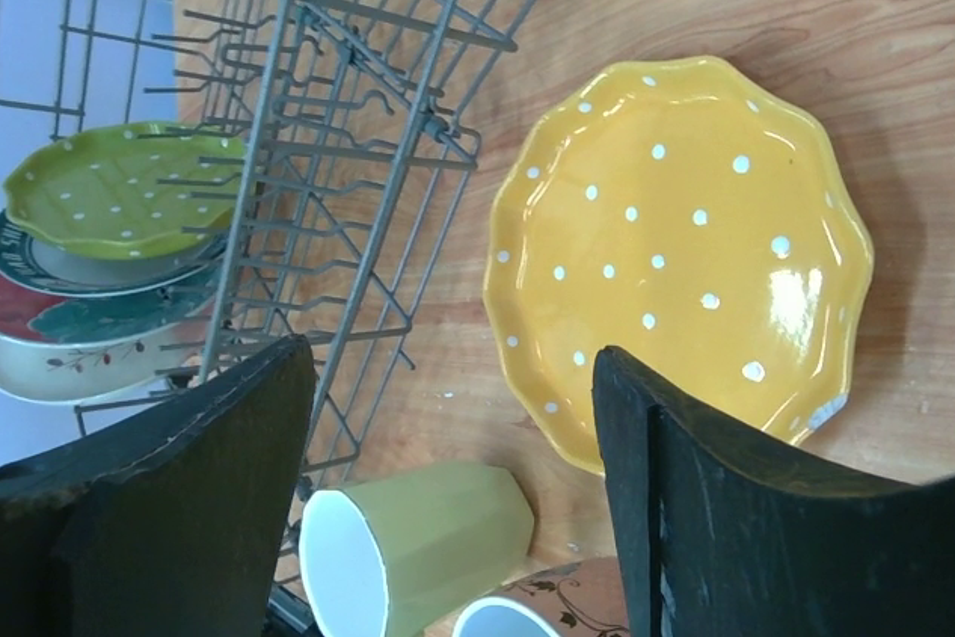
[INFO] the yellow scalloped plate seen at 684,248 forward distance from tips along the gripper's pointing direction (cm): 11.2
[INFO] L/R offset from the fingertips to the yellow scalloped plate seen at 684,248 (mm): right 98
